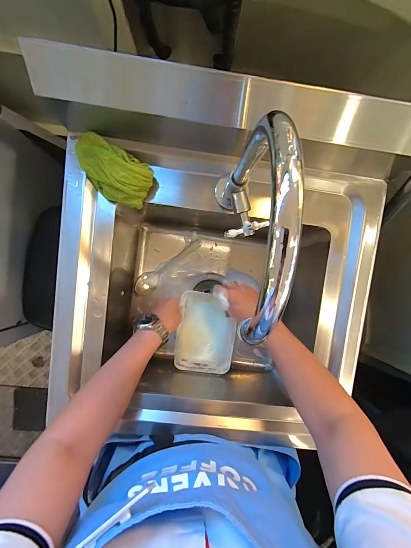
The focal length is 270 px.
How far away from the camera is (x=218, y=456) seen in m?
0.331

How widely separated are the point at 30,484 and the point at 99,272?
0.276m

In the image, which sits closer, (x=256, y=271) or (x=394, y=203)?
(x=394, y=203)

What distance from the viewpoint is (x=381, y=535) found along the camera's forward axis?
6.88 inches

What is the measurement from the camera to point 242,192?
1.240 ft

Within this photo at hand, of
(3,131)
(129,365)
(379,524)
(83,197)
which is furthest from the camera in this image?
(3,131)

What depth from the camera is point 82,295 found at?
423 mm

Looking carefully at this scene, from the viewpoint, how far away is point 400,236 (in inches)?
26.58

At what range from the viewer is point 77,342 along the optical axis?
42.1 centimetres

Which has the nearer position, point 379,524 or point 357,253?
point 379,524

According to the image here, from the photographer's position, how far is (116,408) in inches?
13.77

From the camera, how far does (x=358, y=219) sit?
1.427 feet

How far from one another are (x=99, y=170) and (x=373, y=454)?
0.485 meters

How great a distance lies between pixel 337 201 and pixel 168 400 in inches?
18.43

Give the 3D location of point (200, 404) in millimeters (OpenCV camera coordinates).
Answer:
(-11, 267, 513)

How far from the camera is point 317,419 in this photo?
321 millimetres

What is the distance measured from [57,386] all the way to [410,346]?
0.863 meters

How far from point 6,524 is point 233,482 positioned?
0.215 m

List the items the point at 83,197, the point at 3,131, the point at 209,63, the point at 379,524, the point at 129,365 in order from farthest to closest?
the point at 3,131 > the point at 209,63 > the point at 83,197 > the point at 129,365 > the point at 379,524

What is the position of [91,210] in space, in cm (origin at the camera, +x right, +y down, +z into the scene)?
(-17.5, -9.3, 42.3)

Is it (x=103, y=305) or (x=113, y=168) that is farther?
(x=103, y=305)

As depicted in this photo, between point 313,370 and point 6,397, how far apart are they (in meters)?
1.410

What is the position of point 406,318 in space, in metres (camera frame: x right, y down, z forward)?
(0.562, 0.129, 0.723)
